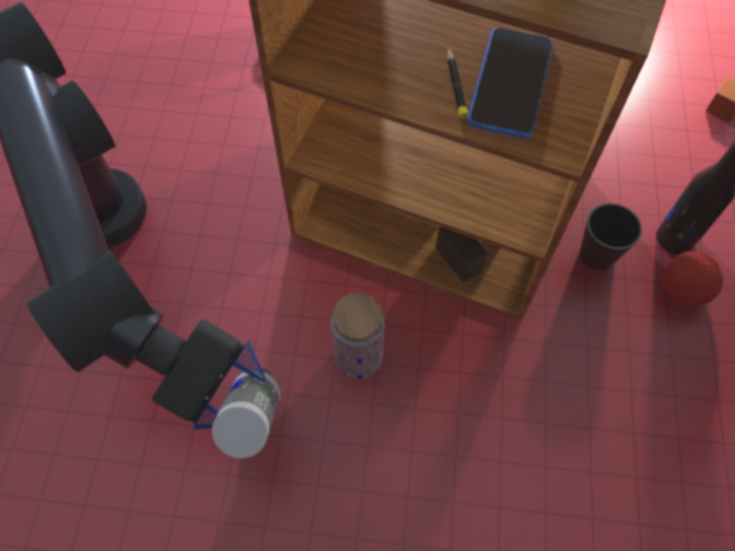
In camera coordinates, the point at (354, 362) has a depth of 94 centimeters.
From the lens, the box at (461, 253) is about 102 centimeters away.
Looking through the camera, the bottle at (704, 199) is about 97 centimeters away.
